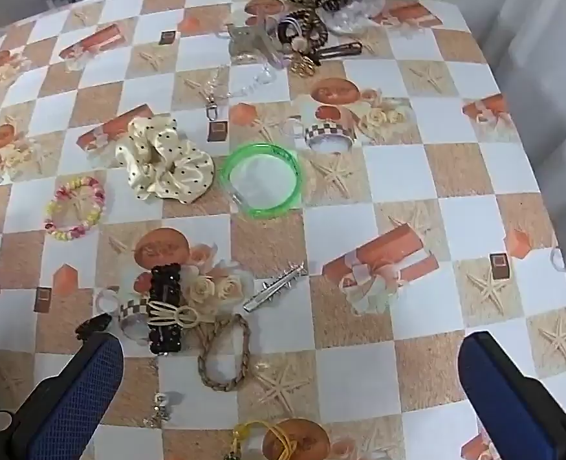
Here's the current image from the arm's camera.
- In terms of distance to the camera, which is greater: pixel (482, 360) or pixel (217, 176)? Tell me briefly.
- Given pixel (482, 360) and pixel (217, 176), the farther one from the lens is pixel (217, 176).
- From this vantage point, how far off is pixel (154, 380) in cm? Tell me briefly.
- Measured from the camera, pixel (154, 380) is 30.9 centimetres away.
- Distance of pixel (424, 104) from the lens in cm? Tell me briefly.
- Looking through the camera, pixel (424, 104) is about 41.1 centimetres away.
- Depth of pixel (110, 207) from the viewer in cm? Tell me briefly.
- The estimated depth of pixel (110, 207) from the camera is 37.3 centimetres.
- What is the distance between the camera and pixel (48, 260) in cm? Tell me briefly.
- In this image, the depth of pixel (48, 260) is roughly 35.2 centimetres.
